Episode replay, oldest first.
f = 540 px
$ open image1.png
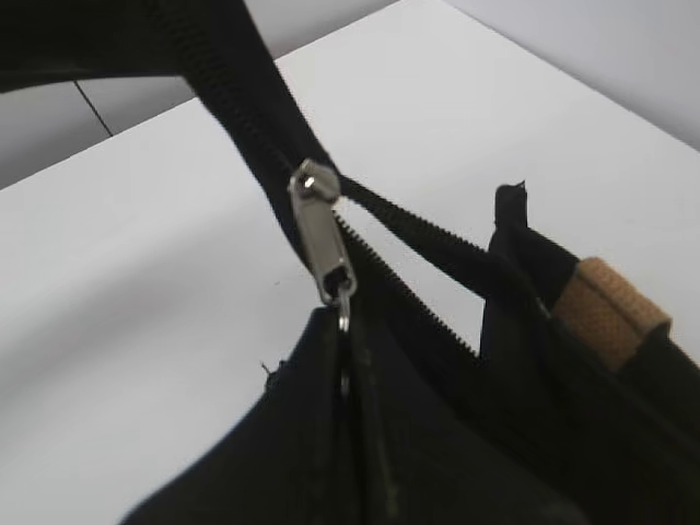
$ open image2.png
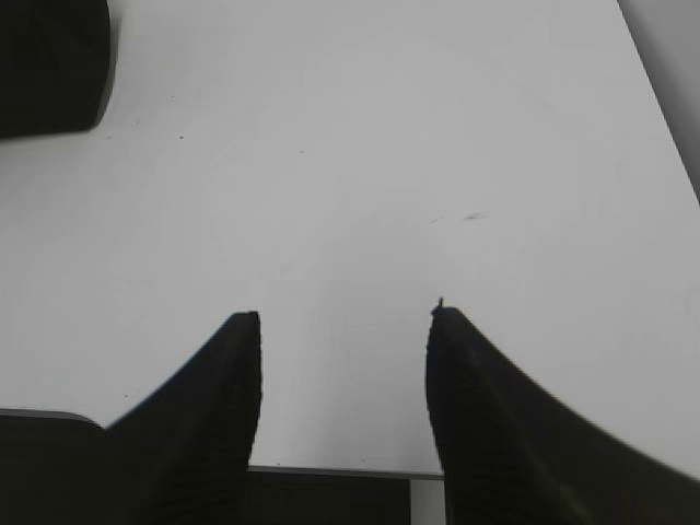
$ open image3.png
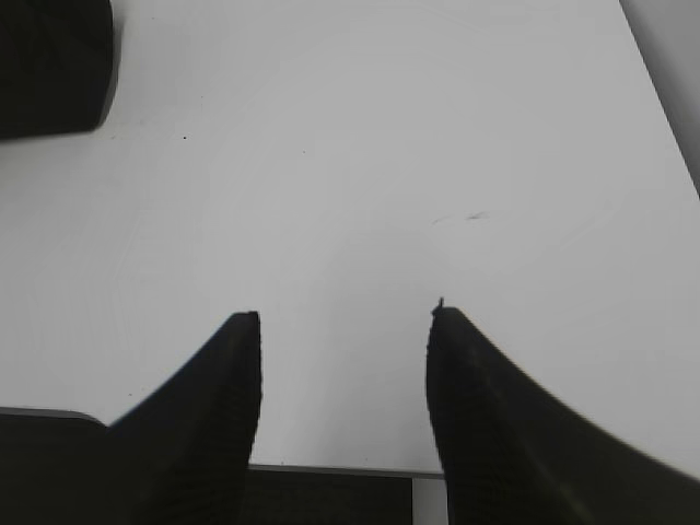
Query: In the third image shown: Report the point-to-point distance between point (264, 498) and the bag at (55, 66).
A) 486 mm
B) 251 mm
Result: B) 251 mm
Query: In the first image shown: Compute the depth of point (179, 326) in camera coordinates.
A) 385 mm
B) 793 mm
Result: A) 385 mm
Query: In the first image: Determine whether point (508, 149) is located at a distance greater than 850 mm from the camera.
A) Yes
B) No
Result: B) No
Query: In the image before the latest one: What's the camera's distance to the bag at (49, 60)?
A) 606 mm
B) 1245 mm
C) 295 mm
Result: C) 295 mm
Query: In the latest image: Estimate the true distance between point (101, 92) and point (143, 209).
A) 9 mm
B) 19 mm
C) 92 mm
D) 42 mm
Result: C) 92 mm
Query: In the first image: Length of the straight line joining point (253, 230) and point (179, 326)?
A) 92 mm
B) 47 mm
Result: A) 92 mm
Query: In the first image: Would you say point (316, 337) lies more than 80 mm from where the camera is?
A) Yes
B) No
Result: A) Yes
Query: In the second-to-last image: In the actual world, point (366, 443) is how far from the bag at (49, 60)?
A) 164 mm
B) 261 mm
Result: B) 261 mm
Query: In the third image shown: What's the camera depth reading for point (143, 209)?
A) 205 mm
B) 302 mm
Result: B) 302 mm
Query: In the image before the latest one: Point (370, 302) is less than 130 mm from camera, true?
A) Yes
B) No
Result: B) No
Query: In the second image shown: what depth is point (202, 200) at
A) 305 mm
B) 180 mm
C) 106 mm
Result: A) 305 mm
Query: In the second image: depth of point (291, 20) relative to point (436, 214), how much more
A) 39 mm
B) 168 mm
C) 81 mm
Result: C) 81 mm
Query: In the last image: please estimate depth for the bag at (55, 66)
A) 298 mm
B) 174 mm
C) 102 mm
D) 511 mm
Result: A) 298 mm
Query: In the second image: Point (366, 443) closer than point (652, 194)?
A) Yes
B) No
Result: A) Yes
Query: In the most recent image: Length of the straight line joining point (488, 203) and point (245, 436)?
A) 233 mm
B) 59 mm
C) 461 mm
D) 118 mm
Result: A) 233 mm
